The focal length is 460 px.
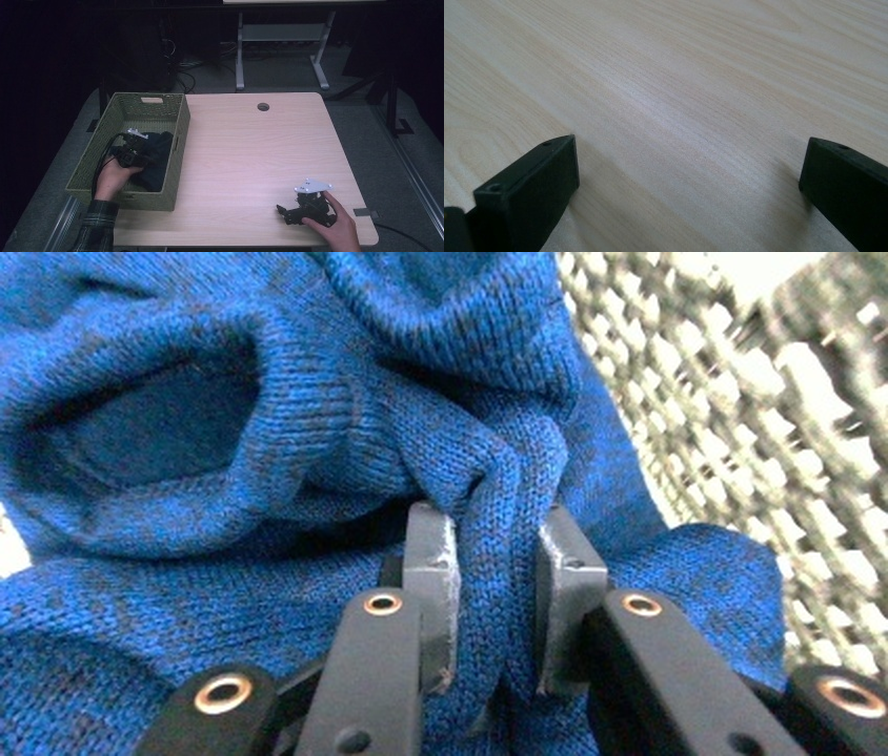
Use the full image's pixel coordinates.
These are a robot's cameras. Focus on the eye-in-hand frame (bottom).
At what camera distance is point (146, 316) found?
8.3 cm

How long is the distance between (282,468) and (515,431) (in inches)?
1.81

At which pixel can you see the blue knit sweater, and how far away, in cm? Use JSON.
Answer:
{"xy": [314, 409], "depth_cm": 8.3}

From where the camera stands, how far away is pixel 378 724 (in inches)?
1.97

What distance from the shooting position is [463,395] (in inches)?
3.76

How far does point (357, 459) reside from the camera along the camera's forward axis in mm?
90

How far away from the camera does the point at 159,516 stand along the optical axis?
0.090 m

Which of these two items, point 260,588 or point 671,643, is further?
point 260,588

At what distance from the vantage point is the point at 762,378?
10.3 cm

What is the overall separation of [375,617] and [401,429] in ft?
0.131

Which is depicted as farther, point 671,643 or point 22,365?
point 22,365

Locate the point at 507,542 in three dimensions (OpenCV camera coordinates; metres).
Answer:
(0.012, 0.007, 0.086)

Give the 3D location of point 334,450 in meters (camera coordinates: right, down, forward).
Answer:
(-0.021, -0.010, 0.088)

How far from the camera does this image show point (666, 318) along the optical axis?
0.118 meters

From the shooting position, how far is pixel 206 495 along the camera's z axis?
0.299 feet

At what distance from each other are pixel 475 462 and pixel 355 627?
0.128 feet

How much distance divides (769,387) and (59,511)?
0.155 m
